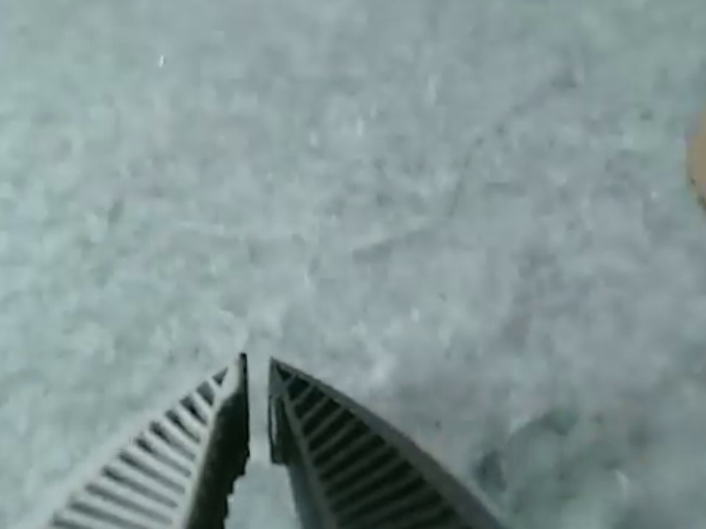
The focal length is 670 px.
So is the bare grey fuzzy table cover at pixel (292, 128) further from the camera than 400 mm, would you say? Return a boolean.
False
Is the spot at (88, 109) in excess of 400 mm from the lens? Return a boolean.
False
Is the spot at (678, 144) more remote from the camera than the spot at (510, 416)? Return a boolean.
True
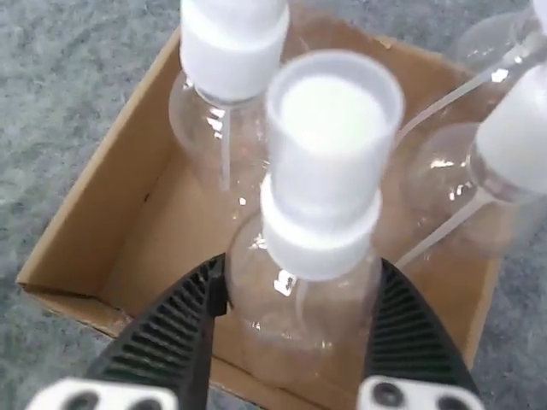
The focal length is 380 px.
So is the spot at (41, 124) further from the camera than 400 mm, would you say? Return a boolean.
False
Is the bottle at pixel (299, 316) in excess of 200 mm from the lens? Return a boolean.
False
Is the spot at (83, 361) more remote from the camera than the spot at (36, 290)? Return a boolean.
True
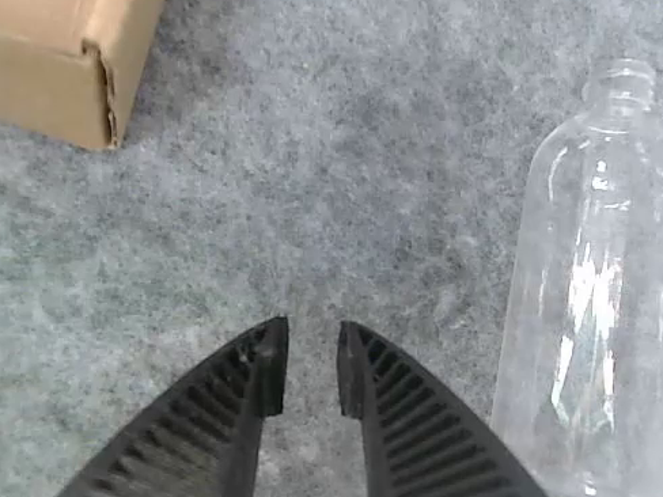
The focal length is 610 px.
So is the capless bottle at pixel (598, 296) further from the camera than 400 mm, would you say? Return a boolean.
False
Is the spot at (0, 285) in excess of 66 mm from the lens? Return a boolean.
True
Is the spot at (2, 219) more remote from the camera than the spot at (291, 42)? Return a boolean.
False
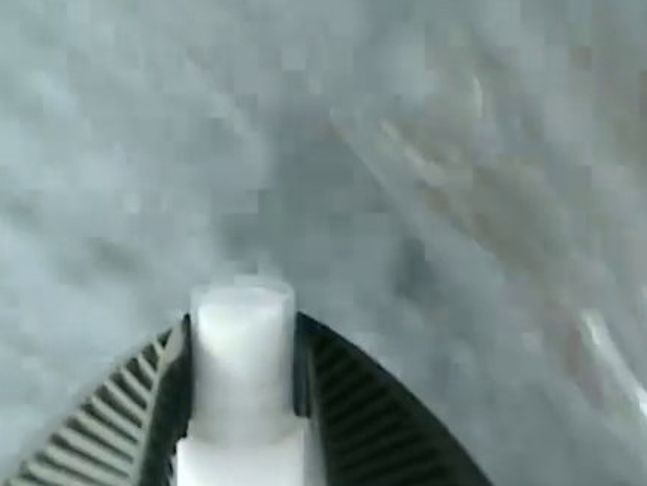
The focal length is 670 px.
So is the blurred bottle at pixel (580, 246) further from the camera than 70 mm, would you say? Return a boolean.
True
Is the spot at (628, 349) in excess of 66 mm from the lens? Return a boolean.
True
